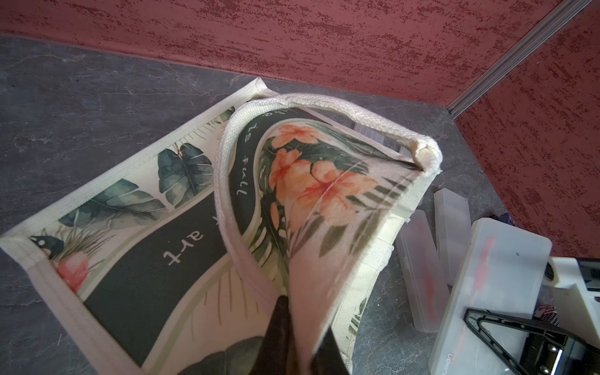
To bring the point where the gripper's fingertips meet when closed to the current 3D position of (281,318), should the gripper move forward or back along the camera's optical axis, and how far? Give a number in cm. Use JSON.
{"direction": "back", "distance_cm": 1.7}

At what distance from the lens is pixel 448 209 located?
1.496 feet

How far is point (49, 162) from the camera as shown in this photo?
293mm

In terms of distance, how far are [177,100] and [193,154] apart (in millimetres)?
148

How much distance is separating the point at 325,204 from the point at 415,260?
359mm

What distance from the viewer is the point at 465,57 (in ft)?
1.912

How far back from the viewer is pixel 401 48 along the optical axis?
1.720 ft

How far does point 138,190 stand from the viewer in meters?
0.287

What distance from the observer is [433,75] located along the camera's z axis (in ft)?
2.012

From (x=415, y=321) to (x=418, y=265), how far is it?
3.32 inches

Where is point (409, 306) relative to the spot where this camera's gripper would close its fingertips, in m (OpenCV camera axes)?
(0.189, 0.141, 0.260)

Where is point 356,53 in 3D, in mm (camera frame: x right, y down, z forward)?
(145, -305, 519)

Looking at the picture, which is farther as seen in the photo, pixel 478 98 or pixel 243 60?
pixel 478 98

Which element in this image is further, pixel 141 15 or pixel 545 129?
pixel 545 129

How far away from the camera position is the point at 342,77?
22.51 inches

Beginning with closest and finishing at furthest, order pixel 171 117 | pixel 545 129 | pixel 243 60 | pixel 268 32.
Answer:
1. pixel 171 117
2. pixel 268 32
3. pixel 243 60
4. pixel 545 129

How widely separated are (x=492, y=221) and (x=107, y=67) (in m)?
0.657

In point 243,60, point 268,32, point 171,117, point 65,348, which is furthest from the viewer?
point 243,60

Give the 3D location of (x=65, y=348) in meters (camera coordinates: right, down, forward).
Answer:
(-0.245, 0.161, 0.221)

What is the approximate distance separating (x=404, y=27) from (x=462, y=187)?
1.297ft

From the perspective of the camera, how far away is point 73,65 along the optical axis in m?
0.372

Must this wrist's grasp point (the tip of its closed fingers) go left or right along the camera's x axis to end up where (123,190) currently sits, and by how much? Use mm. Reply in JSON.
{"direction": "left", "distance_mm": 237}

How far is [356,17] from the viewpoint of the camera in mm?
448

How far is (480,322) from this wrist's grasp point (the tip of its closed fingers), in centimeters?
26.7

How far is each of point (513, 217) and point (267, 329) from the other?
0.832 meters

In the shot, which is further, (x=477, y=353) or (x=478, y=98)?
(x=478, y=98)

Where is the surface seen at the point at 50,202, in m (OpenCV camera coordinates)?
(-0.320, 0.020, 0.272)
